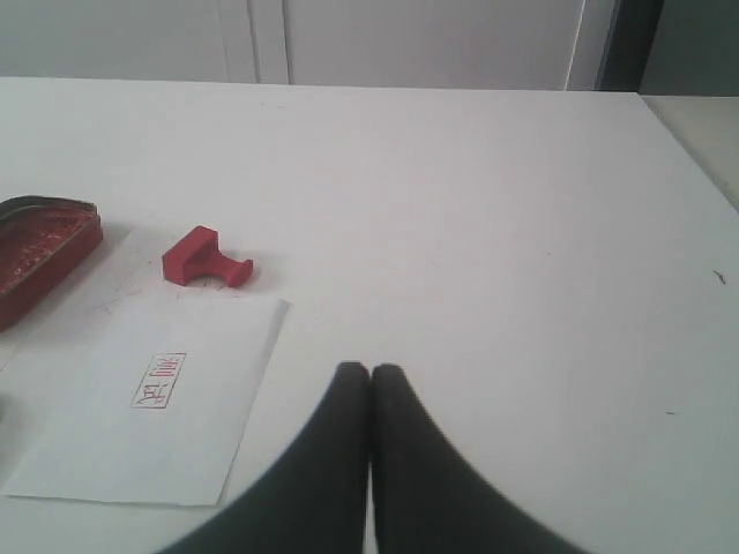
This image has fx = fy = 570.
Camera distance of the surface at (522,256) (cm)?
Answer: 41.3
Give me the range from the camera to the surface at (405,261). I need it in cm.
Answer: 40.9
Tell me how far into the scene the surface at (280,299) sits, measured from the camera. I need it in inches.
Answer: 14.8
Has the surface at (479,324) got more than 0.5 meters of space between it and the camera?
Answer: no
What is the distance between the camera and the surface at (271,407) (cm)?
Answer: 30.7
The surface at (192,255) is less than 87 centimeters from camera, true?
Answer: yes
